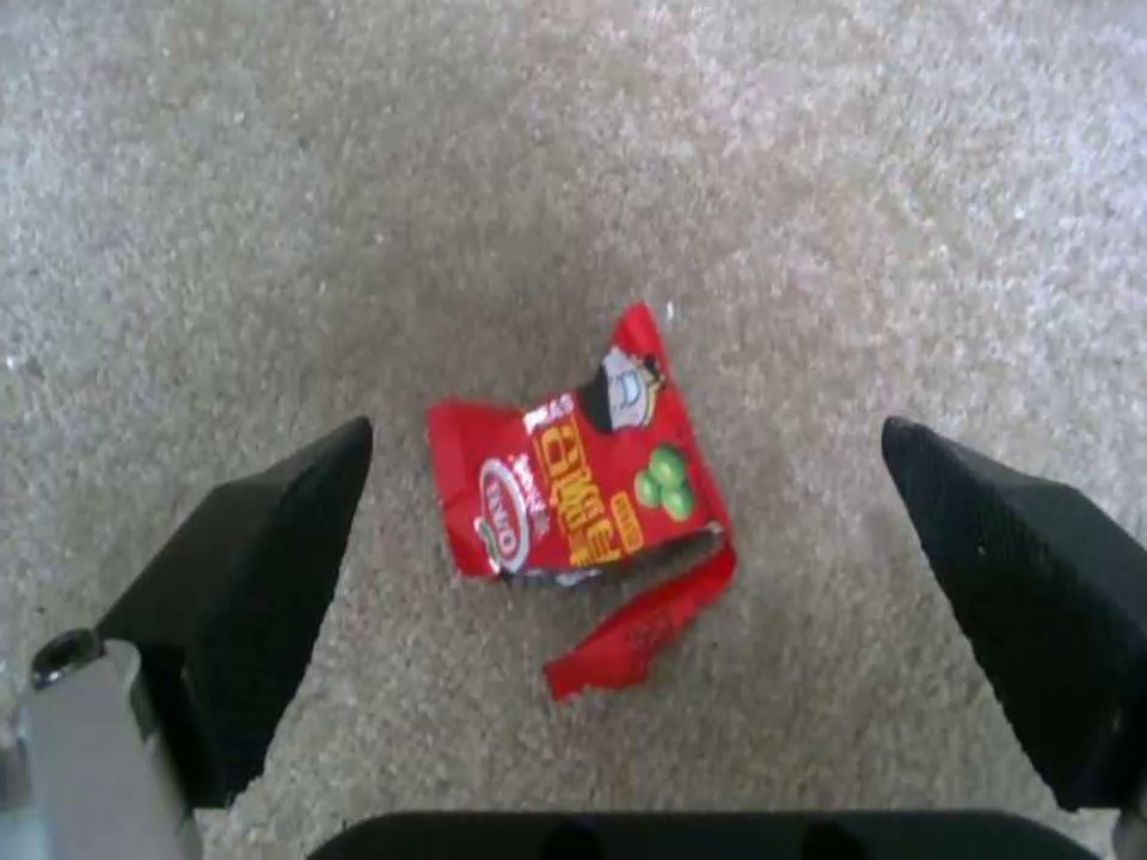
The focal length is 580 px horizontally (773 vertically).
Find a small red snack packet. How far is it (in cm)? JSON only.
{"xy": [571, 485], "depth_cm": 13.9}
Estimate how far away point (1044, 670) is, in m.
0.078
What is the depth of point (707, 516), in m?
0.144
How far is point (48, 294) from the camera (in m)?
0.176
